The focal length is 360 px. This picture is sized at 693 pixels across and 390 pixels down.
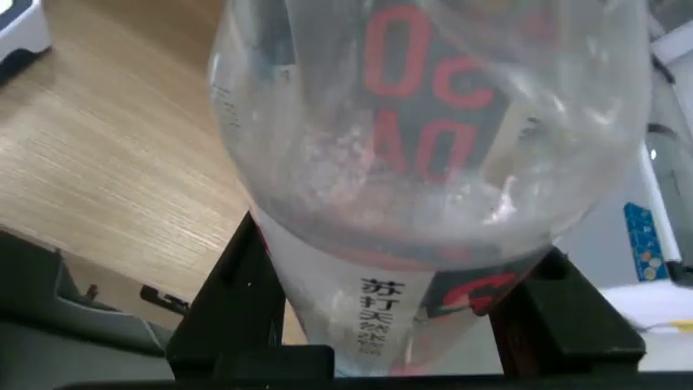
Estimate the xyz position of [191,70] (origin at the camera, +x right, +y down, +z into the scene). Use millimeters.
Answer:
(-217, -169, 495)

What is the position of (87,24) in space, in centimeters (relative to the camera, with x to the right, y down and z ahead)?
(-32.0, -20.7, 43.7)

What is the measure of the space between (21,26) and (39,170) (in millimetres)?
143

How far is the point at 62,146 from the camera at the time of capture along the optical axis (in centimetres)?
38.1

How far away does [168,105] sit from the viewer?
462 mm

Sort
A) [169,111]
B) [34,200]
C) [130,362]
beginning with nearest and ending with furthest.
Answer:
[34,200]
[169,111]
[130,362]

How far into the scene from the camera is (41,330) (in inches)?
33.45

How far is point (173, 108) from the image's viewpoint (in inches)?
18.26

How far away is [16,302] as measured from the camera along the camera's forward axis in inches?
33.17

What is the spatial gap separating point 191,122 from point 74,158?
13.7 cm

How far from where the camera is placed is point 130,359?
92.8 cm

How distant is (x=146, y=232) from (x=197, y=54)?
26.5 cm

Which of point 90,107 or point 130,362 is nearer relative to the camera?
point 90,107

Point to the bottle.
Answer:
(434, 163)

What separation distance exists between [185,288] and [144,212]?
0.099 metres

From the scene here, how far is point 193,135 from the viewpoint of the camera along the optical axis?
46.8 cm

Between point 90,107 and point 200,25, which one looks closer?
point 90,107

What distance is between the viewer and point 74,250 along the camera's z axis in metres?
0.361
